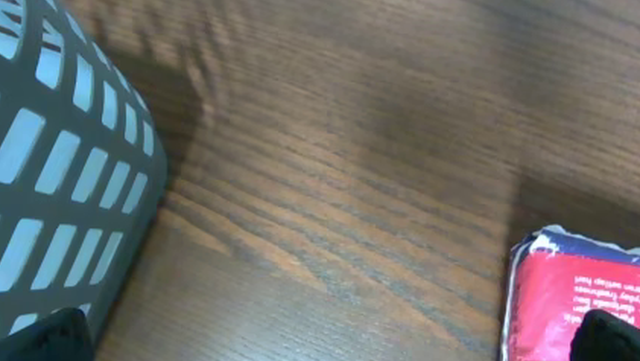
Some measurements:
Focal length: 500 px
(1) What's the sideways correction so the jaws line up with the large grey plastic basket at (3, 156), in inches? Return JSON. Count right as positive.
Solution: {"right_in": -3.9}
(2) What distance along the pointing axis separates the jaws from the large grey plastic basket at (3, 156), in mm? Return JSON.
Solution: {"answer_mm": 65}
